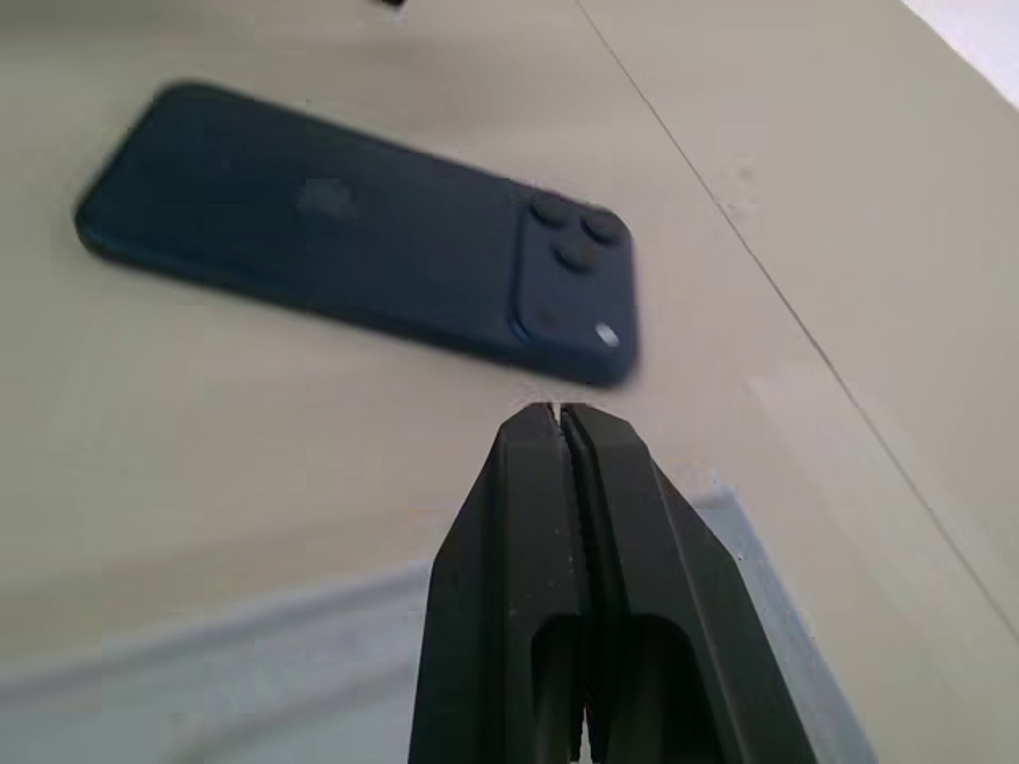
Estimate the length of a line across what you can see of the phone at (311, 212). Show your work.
Real size ≈ 15.9 cm
Edges: (111, 159), (634, 300)
Size in pixels = √((634 - 111)² + (300 - 159)²) = 542 px
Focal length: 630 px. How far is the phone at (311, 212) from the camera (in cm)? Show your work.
Depth = focal length · real size / size in pixels = 630 · 15.9 / 542 = 18.5 cm
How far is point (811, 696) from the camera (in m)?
0.153
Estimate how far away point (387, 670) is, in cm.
13.0
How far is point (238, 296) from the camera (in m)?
0.168
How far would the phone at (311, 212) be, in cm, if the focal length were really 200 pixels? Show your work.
Depth = focal length · real size / size in pixels = 200 · 15.9 / 542 = 5.9 cm
